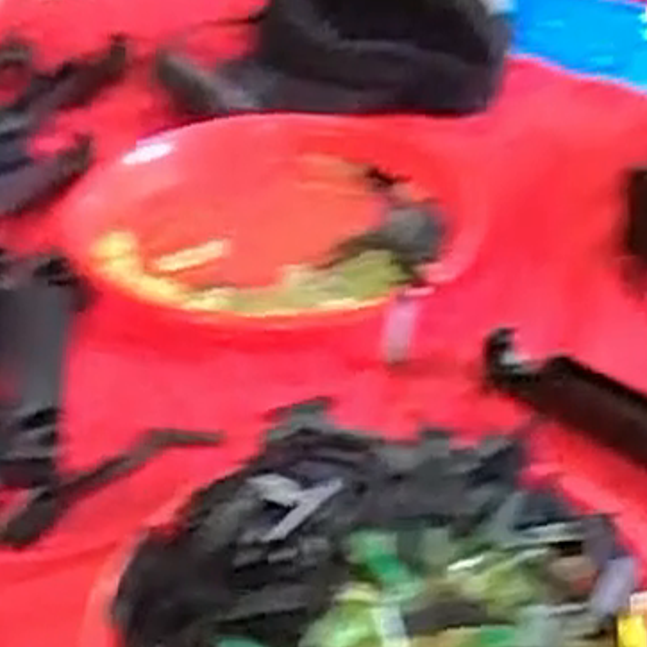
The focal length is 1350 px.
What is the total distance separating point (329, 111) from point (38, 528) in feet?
1.42

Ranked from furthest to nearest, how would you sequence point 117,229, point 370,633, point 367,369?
1. point 117,229
2. point 367,369
3. point 370,633

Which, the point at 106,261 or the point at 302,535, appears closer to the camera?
the point at 302,535

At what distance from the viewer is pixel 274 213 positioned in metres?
0.91

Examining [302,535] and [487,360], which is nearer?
[302,535]

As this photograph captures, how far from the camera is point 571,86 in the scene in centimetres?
105.9

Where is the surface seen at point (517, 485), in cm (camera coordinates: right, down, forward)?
(9.0, 7.6, 62.9)

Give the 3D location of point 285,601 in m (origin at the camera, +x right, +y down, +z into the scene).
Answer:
(-0.016, 0.117, 0.561)

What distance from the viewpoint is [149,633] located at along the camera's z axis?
558 millimetres

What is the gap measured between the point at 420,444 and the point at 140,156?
1.211ft

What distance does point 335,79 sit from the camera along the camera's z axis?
1012 millimetres

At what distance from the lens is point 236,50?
1068 millimetres

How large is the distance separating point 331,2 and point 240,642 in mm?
579

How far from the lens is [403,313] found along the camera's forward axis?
0.77 meters

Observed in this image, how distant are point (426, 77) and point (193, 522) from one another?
0.53 m

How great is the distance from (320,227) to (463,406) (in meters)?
0.20

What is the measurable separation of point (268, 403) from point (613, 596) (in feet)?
0.82

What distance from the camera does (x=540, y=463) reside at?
646mm

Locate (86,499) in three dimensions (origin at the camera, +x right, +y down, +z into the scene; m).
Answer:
(-0.118, 0.088, 0.666)

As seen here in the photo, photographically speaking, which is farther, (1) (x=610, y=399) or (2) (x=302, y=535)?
(1) (x=610, y=399)

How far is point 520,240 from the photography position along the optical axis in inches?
34.79

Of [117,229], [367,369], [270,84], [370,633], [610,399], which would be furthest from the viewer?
[270,84]

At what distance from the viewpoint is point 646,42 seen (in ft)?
5.63
